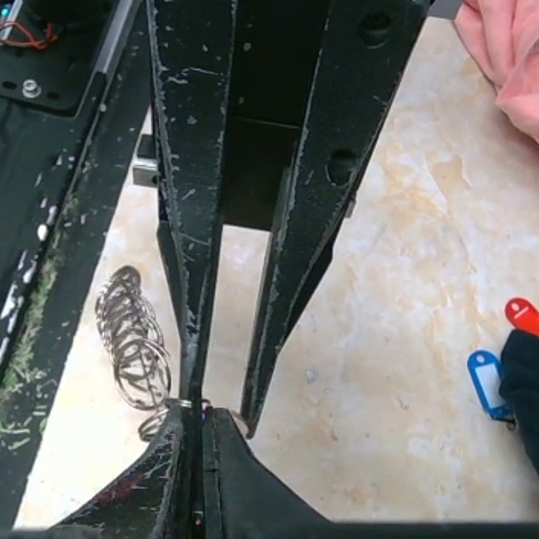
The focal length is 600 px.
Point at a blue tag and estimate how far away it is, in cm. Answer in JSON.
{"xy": [483, 362], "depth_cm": 42.3}
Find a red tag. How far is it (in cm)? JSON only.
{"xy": [522, 316], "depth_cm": 43.5}
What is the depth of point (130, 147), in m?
0.465
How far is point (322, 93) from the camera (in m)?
0.142
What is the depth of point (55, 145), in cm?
45.1
